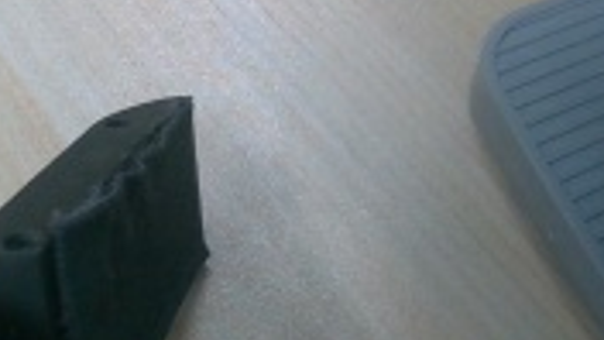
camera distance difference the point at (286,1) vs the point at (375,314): 22 millimeters
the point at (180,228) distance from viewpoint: 88 millimeters
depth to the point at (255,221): 114 millimeters
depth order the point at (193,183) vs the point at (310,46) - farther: the point at (310,46)
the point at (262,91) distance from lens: 123 millimeters
